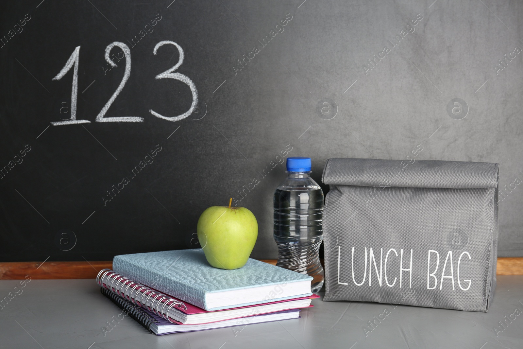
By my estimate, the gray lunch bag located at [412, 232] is 0.860 m from the camera.
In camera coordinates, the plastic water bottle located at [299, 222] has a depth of 0.973 m.
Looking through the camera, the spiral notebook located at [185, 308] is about 0.774 m away.
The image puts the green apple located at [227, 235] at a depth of 0.849 m.
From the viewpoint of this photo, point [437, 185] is 0.848 m away.
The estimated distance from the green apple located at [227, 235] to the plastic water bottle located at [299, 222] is 0.155 m.
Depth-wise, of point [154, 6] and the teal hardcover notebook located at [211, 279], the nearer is the teal hardcover notebook located at [211, 279].
